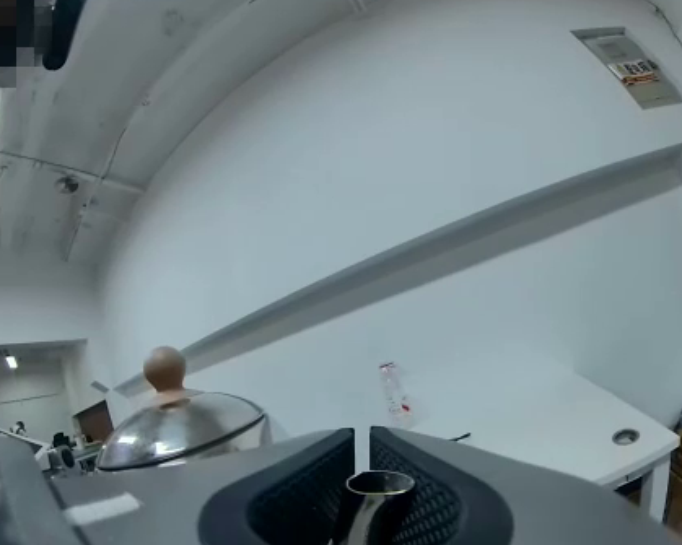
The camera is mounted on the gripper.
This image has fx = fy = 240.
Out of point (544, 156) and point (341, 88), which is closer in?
point (544, 156)

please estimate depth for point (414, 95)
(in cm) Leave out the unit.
97.2

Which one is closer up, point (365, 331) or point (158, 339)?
point (365, 331)

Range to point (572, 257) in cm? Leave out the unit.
74.4

